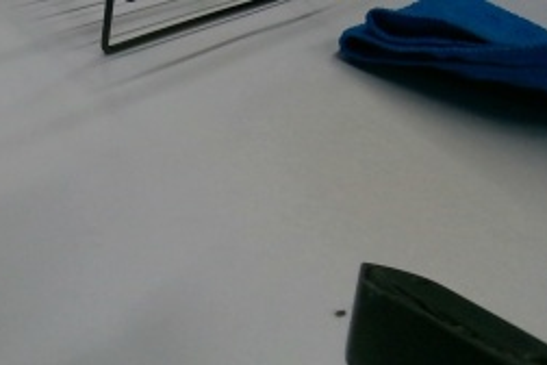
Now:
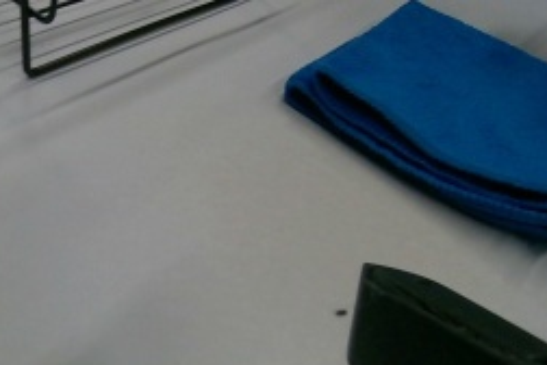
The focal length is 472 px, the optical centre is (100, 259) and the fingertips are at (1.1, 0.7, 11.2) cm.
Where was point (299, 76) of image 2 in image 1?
[355, 28]
